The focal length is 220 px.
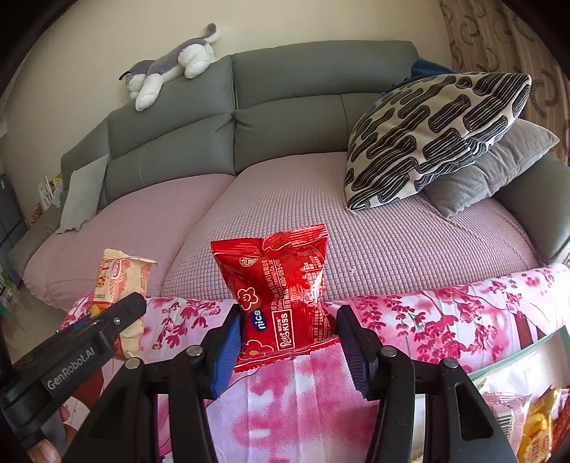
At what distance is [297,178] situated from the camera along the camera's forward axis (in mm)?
493

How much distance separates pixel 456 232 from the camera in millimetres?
272

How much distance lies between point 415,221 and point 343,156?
14.31 inches

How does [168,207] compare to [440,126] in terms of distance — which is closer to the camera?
[440,126]

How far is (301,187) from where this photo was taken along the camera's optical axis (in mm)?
445

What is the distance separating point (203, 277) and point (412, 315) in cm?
29.2

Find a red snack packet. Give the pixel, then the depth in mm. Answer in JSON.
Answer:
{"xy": [280, 285], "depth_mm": 103}

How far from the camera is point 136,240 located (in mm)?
458

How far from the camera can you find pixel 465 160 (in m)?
0.23

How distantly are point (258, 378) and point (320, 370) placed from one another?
0.06 metres

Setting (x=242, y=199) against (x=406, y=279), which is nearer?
(x=406, y=279)

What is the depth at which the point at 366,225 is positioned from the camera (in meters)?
0.32

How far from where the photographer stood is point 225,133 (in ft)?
2.32

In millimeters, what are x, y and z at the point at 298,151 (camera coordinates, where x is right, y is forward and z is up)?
(32, 675, 331)

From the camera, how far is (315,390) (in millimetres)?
169

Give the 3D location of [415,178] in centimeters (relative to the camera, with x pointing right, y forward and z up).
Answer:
(19.9, 29.1, 11.5)

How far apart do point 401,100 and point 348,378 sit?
44.4 centimetres

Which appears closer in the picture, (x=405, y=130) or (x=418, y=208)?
(x=405, y=130)
